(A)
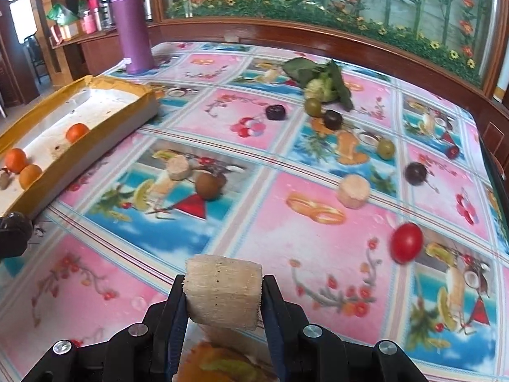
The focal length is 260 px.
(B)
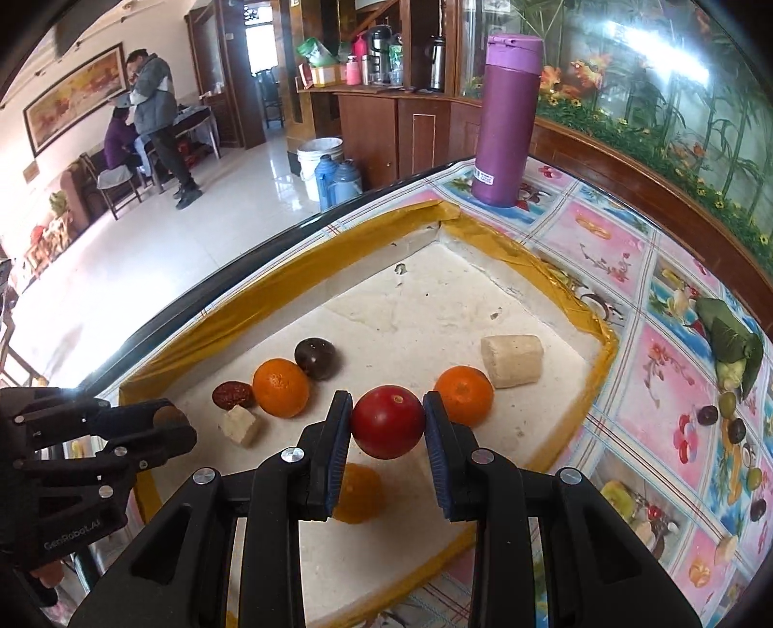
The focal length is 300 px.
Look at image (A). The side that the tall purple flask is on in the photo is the left.
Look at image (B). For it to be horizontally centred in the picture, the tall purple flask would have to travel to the left.
